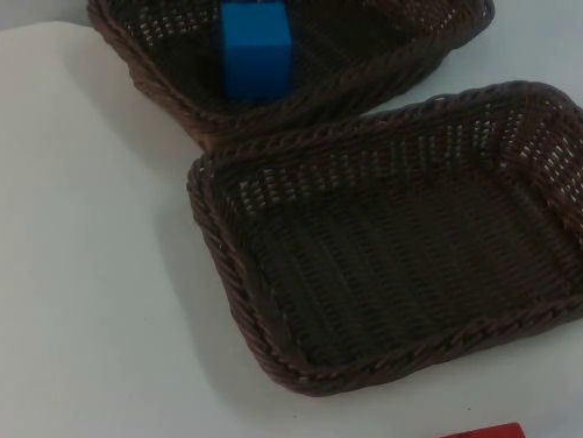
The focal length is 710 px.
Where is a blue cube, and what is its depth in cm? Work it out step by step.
Location: (257, 41)
Opposite edges: (223, 53), (293, 49)
Size in the image = sqrt((293 - 223)^2 + (53 - 49)^2) = 70 px
True size: about 5.2 cm
Depth = focal length * true size / size in the image = 710 * 5.2 / 70 = 52.7 cm
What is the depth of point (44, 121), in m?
0.570
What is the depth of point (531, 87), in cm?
53.2
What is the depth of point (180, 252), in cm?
50.6
